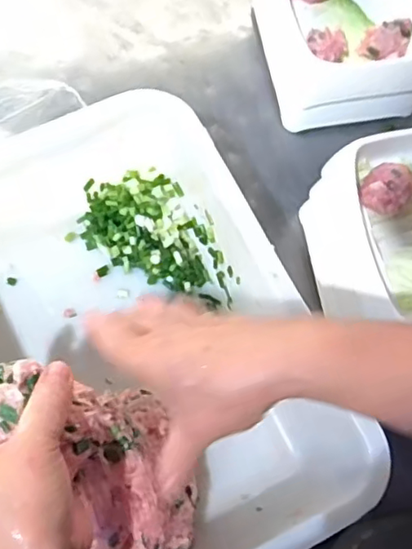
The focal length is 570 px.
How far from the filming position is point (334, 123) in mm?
549

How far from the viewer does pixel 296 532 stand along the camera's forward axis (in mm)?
333

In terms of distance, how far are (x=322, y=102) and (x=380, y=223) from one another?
15.8 centimetres

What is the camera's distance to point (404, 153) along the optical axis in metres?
0.452

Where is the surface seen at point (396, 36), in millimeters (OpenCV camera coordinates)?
(156, -192, 502)

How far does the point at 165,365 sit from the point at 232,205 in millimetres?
147

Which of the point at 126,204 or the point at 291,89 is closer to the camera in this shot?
the point at 126,204

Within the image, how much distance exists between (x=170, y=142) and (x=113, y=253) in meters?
0.110

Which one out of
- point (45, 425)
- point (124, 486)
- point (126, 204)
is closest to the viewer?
point (45, 425)

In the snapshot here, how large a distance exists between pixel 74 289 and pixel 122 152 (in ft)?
0.395

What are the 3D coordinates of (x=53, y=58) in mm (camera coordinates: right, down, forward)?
(-145, -201, 559)

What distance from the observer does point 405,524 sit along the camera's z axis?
249 mm

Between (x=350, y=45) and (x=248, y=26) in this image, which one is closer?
(x=350, y=45)

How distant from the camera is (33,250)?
49.1 centimetres

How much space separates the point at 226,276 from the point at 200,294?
1.65 inches

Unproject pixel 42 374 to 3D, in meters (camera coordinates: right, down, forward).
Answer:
(-0.093, 0.057, 0.316)

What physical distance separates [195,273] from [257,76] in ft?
0.687

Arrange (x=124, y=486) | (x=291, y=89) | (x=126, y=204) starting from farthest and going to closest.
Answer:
1. (x=291, y=89)
2. (x=126, y=204)
3. (x=124, y=486)

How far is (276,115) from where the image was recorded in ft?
1.846

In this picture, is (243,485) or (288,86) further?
(288,86)

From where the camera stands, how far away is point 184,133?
424mm

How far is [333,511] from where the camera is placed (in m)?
0.337

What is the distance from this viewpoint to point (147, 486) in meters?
0.360
